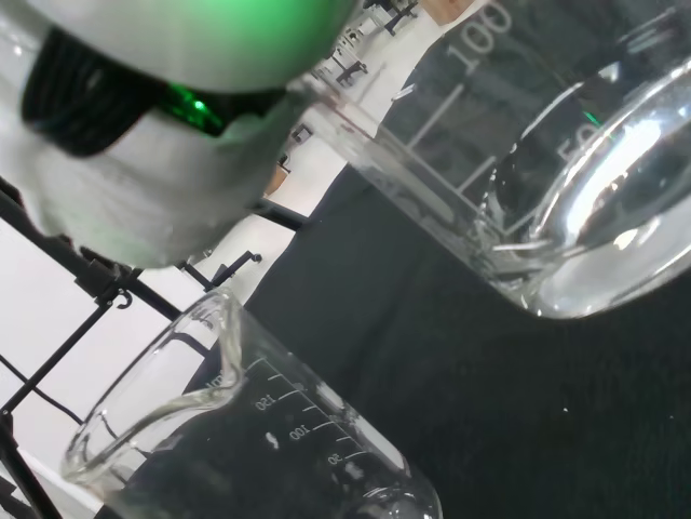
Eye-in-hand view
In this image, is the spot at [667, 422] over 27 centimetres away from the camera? no
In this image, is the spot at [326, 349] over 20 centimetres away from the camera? yes
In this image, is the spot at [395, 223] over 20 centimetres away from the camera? yes
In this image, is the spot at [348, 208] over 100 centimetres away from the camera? no
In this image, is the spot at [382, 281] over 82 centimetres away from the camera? no
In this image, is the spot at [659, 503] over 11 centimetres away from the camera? yes
